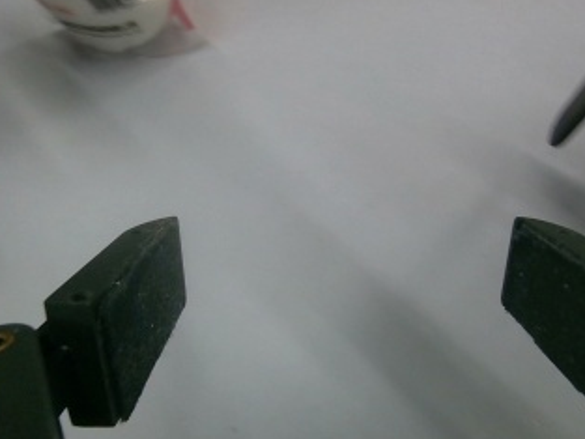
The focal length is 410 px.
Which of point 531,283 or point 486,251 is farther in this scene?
point 486,251

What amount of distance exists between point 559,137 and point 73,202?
0.21 m

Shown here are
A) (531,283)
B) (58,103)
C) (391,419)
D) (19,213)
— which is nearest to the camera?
(531,283)

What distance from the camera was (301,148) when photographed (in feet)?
0.63

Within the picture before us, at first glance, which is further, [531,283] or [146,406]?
[146,406]

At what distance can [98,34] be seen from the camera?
22.5 centimetres

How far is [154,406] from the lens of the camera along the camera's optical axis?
0.15 meters

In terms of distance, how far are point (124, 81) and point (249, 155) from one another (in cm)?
10.2

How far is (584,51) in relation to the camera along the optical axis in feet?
0.62

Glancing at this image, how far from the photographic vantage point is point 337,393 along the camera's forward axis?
0.14 meters

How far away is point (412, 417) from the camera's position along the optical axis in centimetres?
12.8

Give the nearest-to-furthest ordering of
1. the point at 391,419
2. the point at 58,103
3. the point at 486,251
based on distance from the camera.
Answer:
the point at 391,419, the point at 486,251, the point at 58,103

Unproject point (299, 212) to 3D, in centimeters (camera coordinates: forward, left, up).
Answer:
(17.4, -0.3, 0.3)

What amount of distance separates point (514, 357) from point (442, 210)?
0.197 ft

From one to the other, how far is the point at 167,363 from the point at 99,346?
9.5 cm

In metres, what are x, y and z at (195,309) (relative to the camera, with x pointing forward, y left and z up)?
(0.161, 0.038, -0.035)

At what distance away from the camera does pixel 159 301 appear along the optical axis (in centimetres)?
8.5

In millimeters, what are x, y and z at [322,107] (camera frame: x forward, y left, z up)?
(202, -15, 56)

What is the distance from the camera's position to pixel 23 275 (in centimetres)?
18.5

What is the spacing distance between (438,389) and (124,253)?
10.7 cm

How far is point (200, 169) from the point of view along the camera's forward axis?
0.20 m

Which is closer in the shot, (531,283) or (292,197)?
(531,283)
